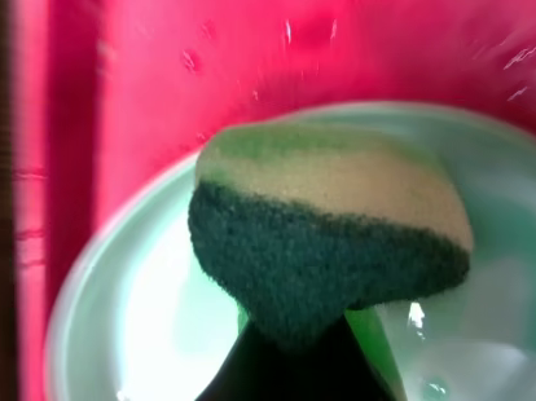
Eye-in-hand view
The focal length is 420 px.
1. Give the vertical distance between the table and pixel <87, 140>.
0.0 centimeters
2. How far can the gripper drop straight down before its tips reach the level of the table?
4.1 centimeters
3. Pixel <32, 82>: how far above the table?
1.5 centimeters
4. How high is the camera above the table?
11.9 centimeters
